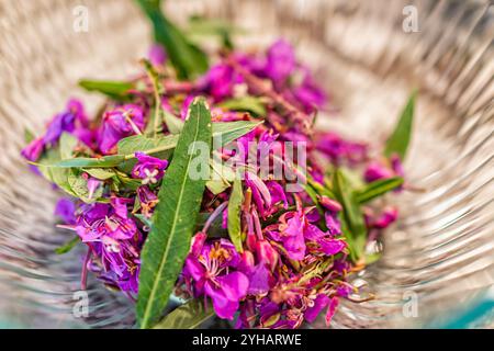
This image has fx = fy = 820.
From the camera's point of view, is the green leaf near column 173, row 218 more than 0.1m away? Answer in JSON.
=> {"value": true}
